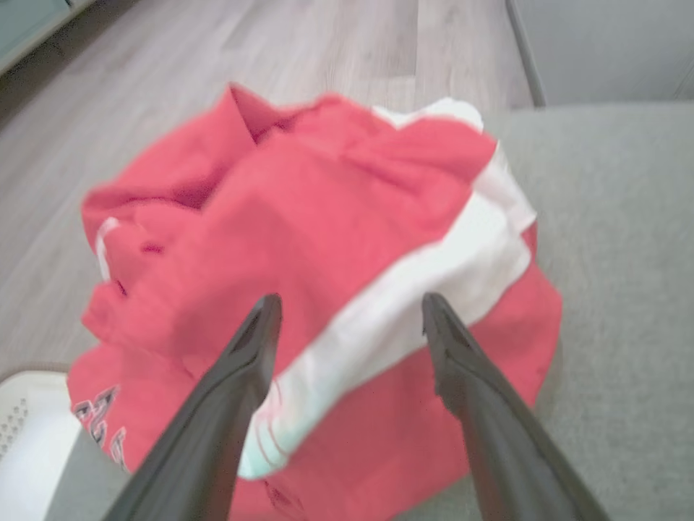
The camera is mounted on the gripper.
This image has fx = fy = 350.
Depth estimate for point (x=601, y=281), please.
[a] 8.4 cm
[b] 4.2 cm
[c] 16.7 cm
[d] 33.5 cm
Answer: [c] 16.7 cm
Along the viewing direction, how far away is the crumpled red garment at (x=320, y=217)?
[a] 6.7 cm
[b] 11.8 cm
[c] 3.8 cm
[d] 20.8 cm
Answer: [b] 11.8 cm
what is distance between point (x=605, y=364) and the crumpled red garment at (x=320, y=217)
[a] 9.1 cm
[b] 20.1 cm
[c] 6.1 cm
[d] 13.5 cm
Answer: [d] 13.5 cm
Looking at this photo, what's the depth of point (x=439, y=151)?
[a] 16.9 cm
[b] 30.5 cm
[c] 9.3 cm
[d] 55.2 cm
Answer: [a] 16.9 cm
